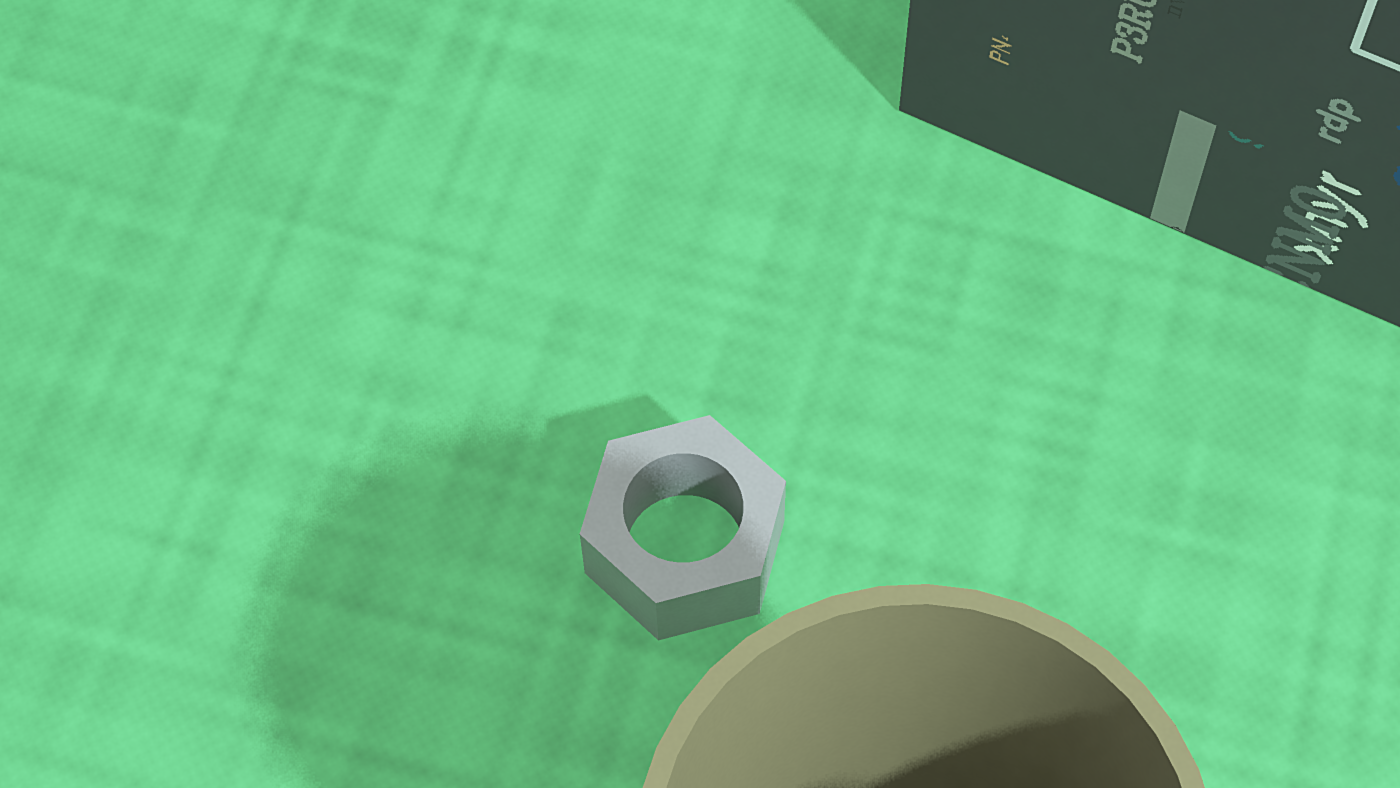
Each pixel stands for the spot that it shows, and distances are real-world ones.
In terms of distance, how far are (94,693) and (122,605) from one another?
0.02 metres

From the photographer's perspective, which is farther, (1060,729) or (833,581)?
(833,581)

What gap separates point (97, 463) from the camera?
18.18 inches

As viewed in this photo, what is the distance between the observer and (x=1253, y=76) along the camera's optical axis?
1.418ft

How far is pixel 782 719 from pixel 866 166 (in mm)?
158

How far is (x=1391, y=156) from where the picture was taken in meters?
0.43

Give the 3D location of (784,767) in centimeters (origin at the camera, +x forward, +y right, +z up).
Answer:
(37.5, 1.3, -5.5)

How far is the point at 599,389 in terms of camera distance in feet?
1.53

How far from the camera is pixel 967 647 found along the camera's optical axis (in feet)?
1.16

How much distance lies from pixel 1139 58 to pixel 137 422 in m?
0.19

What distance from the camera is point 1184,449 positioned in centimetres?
46.0

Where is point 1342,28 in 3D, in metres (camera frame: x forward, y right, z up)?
(0.411, 0.104, 0.059)

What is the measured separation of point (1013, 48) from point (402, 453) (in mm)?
133

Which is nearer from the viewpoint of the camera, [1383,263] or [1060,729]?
[1060,729]

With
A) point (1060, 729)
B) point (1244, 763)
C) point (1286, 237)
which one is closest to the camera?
point (1060, 729)

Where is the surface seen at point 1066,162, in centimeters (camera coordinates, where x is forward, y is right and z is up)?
(48.1, 7.0, 4.4)

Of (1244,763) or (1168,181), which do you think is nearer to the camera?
(1244,763)

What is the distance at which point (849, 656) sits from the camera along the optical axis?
35.6 cm

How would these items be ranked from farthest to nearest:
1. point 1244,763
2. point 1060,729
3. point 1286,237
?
point 1286,237 > point 1244,763 > point 1060,729

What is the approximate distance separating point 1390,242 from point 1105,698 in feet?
0.47

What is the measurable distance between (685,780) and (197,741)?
0.412ft

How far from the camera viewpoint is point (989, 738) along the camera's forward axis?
0.37 meters

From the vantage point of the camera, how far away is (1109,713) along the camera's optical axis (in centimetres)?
34.6
